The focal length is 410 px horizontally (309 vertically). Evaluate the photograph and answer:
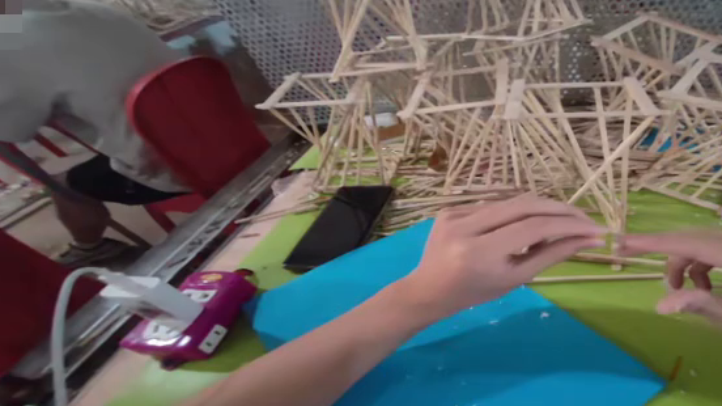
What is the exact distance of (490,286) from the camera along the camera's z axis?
0.237 metres

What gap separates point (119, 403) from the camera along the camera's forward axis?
14.71 inches

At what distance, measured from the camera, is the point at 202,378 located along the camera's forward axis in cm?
36.9

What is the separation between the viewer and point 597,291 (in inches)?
11.89

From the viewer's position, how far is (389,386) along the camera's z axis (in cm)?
29.0

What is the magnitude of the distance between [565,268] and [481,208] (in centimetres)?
16.6

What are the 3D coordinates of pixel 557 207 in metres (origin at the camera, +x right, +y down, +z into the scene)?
(0.111, 0.002, 0.220)

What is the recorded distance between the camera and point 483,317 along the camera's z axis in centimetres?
31.8

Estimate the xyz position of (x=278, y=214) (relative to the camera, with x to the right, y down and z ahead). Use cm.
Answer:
(-9.2, 2.1, 56.1)

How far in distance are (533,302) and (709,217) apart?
8.82 inches

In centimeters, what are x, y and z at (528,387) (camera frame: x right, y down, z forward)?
(11.1, 17.1, 25.0)

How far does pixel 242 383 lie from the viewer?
272 millimetres

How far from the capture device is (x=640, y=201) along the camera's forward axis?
0.380 meters

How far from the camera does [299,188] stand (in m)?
0.589
